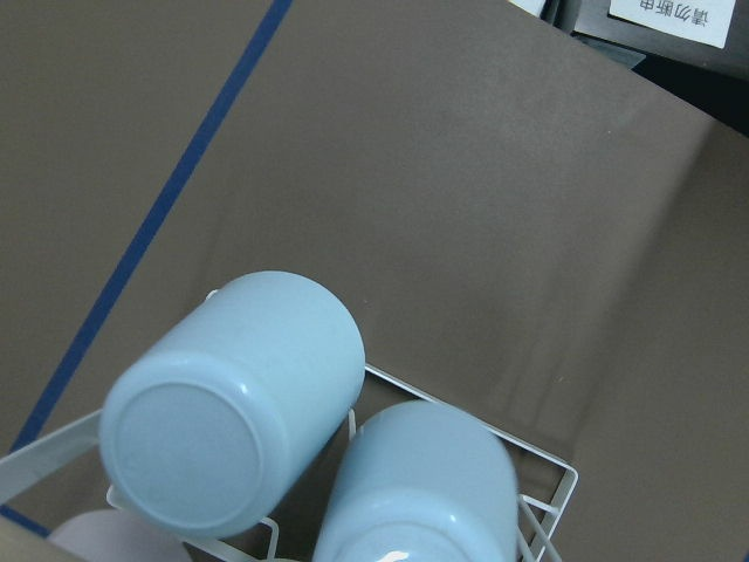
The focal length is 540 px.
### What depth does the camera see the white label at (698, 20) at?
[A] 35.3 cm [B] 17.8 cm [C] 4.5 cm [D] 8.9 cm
[A]

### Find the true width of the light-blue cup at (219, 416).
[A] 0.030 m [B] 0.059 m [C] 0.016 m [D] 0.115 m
[B]

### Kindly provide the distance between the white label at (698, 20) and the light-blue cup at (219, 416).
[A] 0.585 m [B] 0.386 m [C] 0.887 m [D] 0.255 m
[B]

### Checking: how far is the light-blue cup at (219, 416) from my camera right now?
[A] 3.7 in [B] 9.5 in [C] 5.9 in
[C]

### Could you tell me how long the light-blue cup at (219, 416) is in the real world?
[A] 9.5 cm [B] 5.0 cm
[A]

